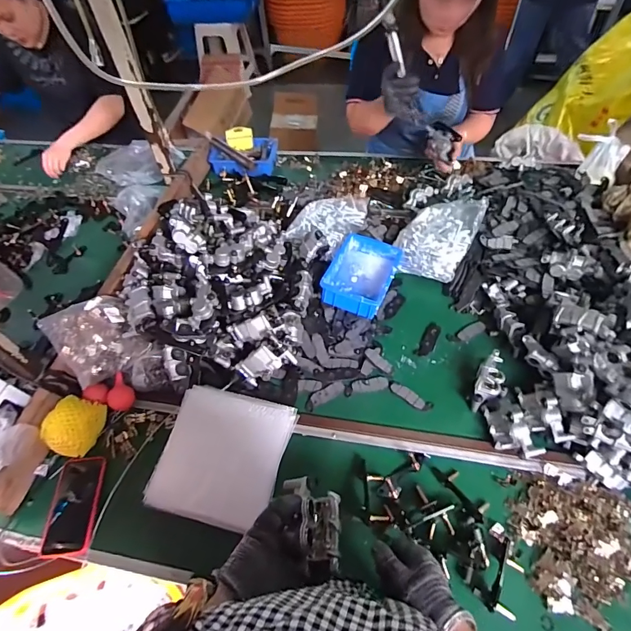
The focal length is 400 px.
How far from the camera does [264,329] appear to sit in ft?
2.619

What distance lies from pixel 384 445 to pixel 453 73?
0.996 metres

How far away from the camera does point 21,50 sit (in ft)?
4.290

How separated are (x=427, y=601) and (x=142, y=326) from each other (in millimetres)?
682

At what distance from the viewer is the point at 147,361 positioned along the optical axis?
82.3 cm

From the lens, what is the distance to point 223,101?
5.265 ft

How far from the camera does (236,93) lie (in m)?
1.658

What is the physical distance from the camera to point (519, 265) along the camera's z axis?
870 mm

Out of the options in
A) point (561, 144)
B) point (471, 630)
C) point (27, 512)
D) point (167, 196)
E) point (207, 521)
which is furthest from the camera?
point (561, 144)

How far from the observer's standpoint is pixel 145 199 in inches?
44.94

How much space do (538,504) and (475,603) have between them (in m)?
0.189

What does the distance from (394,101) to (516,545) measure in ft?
3.146

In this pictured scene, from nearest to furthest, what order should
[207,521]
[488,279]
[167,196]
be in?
[207,521], [488,279], [167,196]

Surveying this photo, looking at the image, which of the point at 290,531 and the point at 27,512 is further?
the point at 27,512

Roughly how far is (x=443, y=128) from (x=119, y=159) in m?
0.988

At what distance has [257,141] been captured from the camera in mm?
1275

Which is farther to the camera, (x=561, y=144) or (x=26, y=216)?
(x=561, y=144)

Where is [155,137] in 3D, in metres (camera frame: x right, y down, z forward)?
(-0.425, -0.473, 1.058)

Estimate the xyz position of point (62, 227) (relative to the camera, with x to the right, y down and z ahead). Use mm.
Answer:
(-730, -252, 1150)

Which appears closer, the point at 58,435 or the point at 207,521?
the point at 207,521

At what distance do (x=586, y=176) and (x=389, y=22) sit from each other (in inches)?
24.88

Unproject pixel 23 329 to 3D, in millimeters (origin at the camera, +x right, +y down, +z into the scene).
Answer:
(-715, 34, 976)

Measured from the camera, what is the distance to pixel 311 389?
807 mm
